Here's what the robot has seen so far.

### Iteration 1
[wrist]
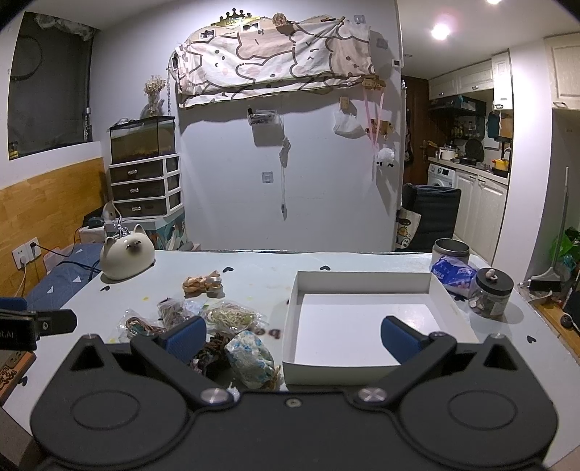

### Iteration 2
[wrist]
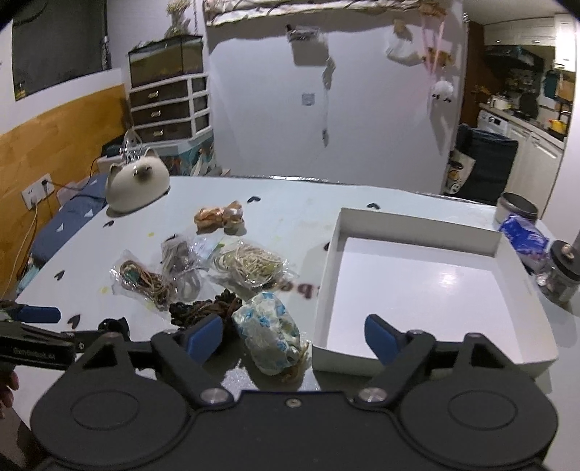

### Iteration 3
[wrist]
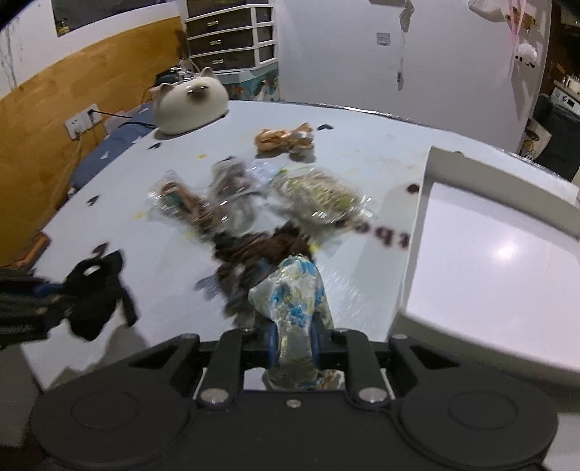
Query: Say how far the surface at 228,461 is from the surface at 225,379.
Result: 2.9 centimeters
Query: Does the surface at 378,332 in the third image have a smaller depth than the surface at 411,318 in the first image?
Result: Yes
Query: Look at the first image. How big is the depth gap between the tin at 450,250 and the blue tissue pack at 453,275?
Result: 11.8 centimeters
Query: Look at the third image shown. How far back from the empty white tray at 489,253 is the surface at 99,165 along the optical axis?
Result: 44.6 centimeters
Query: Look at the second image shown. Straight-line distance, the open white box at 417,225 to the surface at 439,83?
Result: 84.3 centimeters
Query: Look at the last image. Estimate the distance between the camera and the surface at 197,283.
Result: 26.4 centimeters
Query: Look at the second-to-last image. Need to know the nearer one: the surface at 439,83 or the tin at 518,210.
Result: The tin at 518,210
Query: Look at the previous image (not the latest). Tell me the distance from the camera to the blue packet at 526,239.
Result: 38.1 centimeters
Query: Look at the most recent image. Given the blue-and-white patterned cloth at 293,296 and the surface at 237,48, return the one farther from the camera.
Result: The surface at 237,48
